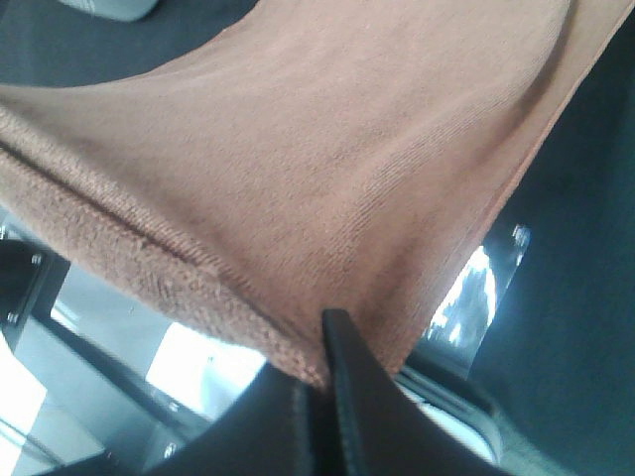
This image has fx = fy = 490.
Please give distance of the spot at (607, 286) from the spot at (503, 380). Use cm.
roughly 10.2cm
Compared with the spot at (608, 334), is the spot at (60, 374) closer to the camera? Reply YES or NO.
NO
Find which of the spot at (98, 427) and the spot at (607, 286) lies farther from the camera.
the spot at (98, 427)
What is the Euclidean distance between the spot at (526, 212) and the spot at (98, 427)? Use cm.
roughly 46.9cm
What's the depth of the spot at (503, 380) in this frame? Use cm.
roughly 38.0cm
How far away from the viewer does the spot at (429, 366) sit? Use cm.
roughly 40.0cm
